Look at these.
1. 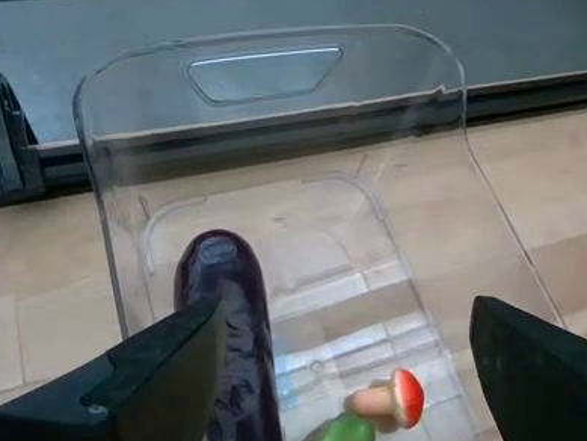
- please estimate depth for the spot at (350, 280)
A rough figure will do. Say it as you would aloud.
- Twenty-nine centimetres
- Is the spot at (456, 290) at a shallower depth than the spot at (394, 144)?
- Yes
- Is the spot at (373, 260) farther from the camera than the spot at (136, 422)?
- Yes
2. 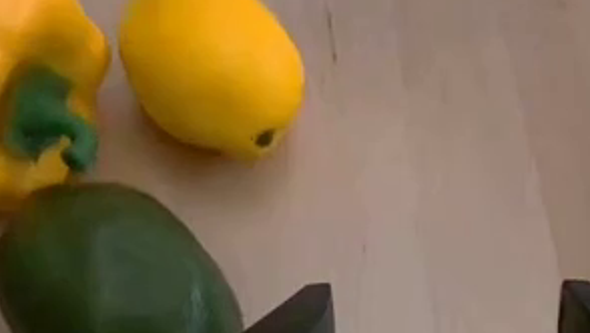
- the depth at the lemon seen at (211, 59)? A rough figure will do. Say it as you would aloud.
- Twenty centimetres
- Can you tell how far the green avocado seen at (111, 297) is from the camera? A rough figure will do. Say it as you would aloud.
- Sixteen centimetres
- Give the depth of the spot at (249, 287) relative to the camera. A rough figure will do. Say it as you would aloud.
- Twenty-one centimetres
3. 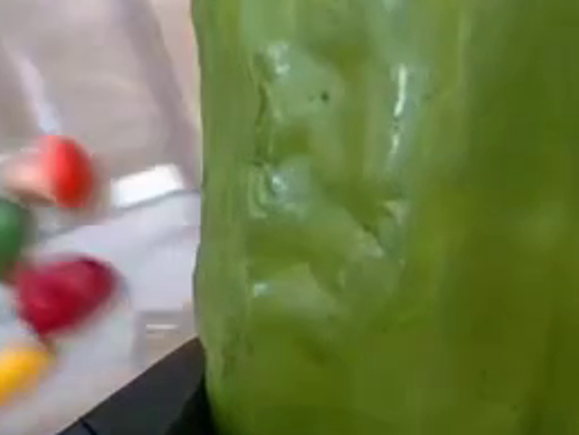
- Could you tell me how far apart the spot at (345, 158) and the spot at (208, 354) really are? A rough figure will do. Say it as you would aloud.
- Three centimetres
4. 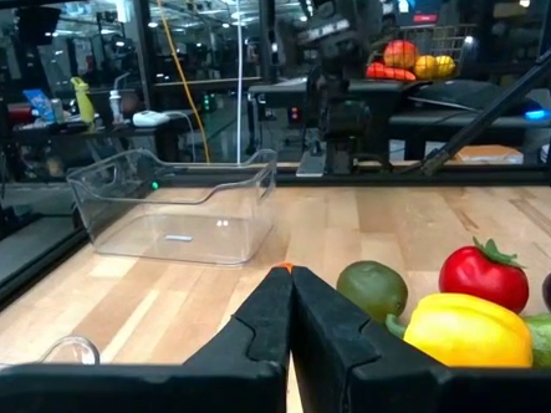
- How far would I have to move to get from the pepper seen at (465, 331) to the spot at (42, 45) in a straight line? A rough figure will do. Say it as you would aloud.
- Three hundred forty-eight centimetres
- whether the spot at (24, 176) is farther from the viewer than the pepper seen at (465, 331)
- Yes
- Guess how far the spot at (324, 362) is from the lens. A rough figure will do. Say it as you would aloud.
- Seven centimetres
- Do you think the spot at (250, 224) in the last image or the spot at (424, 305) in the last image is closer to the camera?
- The spot at (424, 305) in the last image
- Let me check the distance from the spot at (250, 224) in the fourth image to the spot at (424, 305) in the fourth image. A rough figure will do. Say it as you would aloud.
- Twenty-three centimetres
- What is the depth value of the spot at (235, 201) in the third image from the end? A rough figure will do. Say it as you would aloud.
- Twenty-two centimetres
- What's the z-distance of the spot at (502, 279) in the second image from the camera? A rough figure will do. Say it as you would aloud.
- Twenty-one centimetres
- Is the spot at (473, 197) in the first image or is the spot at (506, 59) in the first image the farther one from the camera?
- The spot at (506, 59) in the first image
